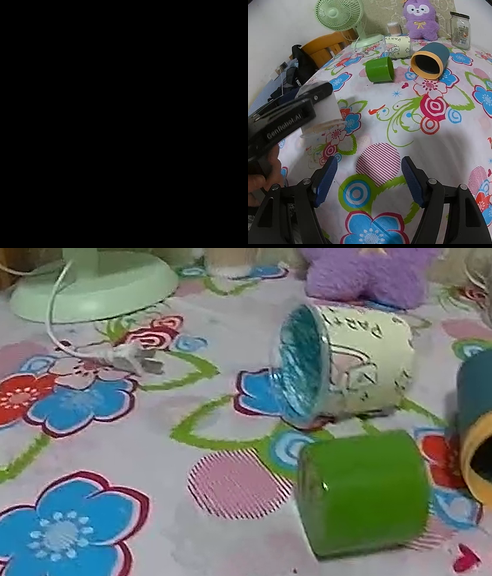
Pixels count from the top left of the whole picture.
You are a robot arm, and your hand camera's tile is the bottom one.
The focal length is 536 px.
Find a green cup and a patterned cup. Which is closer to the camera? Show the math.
Green cup: pixel (362, 495), depth ≈ 21.0 cm
Patterned cup: pixel (345, 365), depth ≈ 28.3 cm
Depths: 21.0 < 28.3
Closer: green cup
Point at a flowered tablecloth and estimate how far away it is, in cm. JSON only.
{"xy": [76, 413], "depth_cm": 33.7}
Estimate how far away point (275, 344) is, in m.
0.406
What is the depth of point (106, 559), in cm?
24.0
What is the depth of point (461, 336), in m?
0.434
